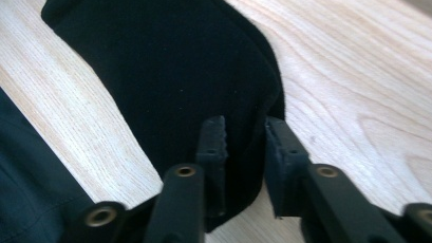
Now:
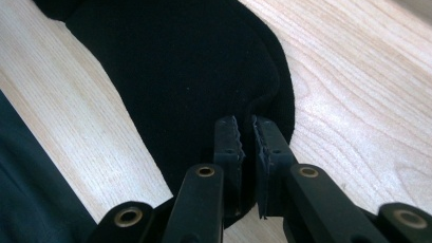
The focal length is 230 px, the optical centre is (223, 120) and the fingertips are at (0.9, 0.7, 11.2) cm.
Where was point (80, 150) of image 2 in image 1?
[76, 135]
